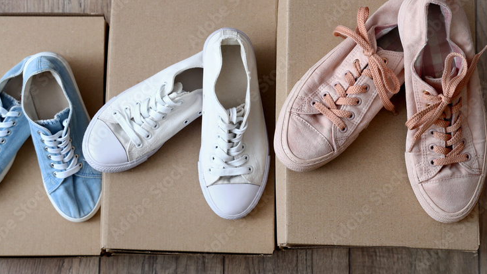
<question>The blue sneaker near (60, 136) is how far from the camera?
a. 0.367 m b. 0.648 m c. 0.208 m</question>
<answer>b</answer>
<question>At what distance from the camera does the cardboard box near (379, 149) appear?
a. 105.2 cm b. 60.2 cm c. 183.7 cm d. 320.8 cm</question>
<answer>b</answer>
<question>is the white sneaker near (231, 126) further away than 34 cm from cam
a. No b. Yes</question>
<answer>b</answer>
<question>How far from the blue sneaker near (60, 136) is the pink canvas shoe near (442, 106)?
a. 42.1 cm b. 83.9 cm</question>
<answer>a</answer>
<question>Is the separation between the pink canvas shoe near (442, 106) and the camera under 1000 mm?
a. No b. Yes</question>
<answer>b</answer>
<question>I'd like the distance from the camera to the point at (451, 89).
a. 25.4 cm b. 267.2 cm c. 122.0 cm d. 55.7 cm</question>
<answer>d</answer>
